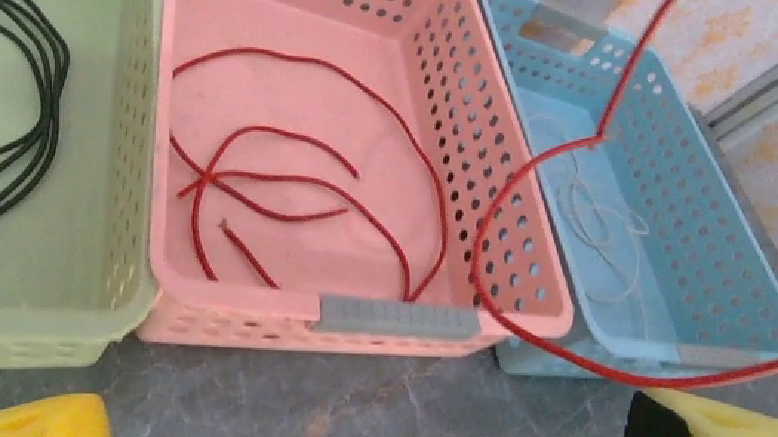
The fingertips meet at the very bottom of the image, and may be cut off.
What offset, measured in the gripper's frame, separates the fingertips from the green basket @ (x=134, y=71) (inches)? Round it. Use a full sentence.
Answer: Using the gripper's own axes, the move from the fingertips to the green basket @ (x=134, y=71) is 5 in left, 0 in up and 9 in forward.
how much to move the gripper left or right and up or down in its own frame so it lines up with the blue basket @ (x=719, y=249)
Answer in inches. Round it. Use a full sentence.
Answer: In the gripper frame, pointing the fingers straight at the blue basket @ (x=719, y=249) calls for a shift of 11 in right and 6 in down.
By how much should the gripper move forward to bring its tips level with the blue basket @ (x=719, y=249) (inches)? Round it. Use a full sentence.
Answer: Moving straight along its axis, the tool tip reaches the level of the blue basket @ (x=719, y=249) after 13 in.
